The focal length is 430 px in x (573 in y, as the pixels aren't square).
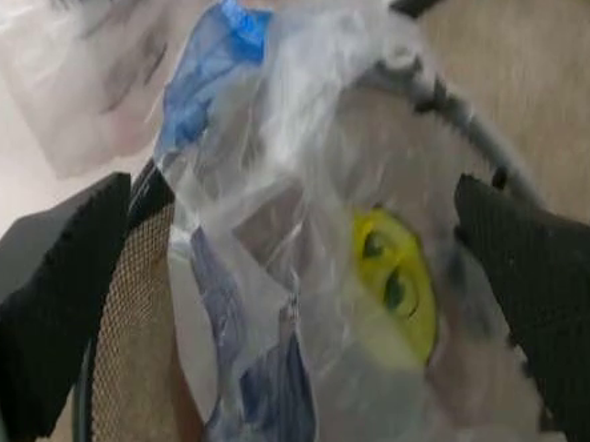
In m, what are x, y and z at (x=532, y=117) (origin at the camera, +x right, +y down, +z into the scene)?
(0.319, -0.106, 0.608)

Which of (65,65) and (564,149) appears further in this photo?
(564,149)

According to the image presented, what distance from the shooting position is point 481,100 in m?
0.627

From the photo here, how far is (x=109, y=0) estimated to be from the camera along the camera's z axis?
294 mm

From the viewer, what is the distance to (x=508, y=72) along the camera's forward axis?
0.640 m

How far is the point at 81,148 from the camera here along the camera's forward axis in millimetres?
337

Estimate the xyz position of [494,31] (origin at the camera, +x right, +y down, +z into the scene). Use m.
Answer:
(0.303, -0.218, 0.674)

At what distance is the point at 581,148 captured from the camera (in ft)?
1.915

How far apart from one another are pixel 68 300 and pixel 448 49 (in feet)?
2.204

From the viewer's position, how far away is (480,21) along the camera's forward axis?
0.682 metres

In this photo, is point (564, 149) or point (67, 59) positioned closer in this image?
point (67, 59)

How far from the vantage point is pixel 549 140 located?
59.2 cm

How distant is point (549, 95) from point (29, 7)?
0.636m

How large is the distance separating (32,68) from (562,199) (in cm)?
58.5

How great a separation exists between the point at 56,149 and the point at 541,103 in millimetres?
608

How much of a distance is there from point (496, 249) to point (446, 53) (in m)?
0.607

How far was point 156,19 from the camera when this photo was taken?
344 mm

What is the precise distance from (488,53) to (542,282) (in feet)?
2.076

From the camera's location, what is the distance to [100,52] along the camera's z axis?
30.4 cm

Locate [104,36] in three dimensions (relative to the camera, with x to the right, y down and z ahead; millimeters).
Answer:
(-142, -102, 301)
